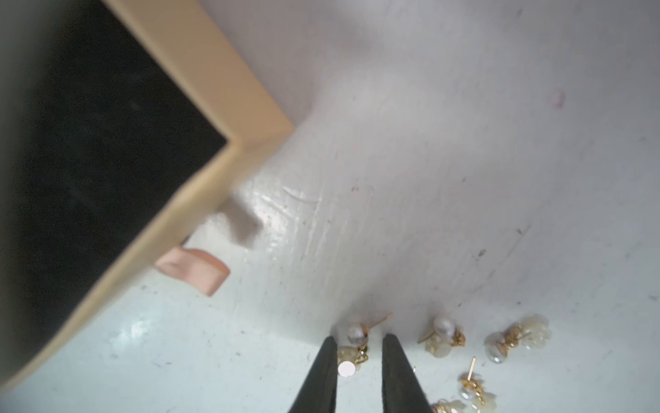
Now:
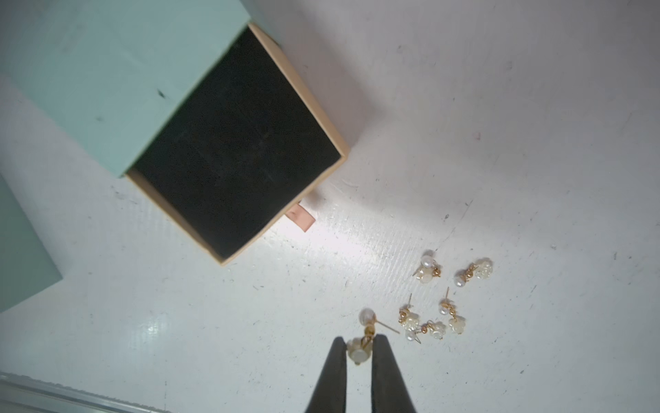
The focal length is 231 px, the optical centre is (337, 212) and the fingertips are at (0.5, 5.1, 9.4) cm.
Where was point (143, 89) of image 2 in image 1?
out of view
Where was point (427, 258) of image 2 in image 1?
[443, 319]
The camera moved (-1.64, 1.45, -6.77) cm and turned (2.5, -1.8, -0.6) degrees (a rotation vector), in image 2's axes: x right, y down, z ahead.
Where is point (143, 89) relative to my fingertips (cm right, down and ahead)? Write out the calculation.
Match in image 1: out of view, so can't triangulate
Estimated depth ≈ 9.4 cm
Right of the camera ≈ -7.9 cm
Down from the camera ≈ -4.6 cm
Offset = (right, down, depth) - fingertips = (-7.9, -4.6, 9.4) - (0.5, 5.1, 9.4) = (-8.4, -9.7, 0.0) cm
Would closing now pinch that exact spot? no
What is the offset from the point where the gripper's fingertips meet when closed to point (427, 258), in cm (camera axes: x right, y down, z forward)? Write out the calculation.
Match in image 1: (443, 319)
Lens distortion: small
Corrected for the turn = (443, 319) rotated by (-2.5, 1.8, 0.6) degrees = (453, 334)
Shift in y = 334 - 258 = 76 px
Pixels from centre = 334 - 212 = 122 px
Depth = (focal length * move down - pixels from centre * move ahead) / shift = (231 * 1.45 - 122 * (-6.77)) / 76 = (334.95 - (-825.94)) / 76 = 1160.89 / 76 = 15.3 cm
Right of the camera ≈ 5.9 cm
Down from the camera ≈ 2.8 cm
Offset = (right, down, depth) - fingertips = (5.9, 2.8, 15.3) - (0.5, 5.1, 9.4) = (5.4, -2.3, 5.9) cm
Would closing now pinch that exact spot? no
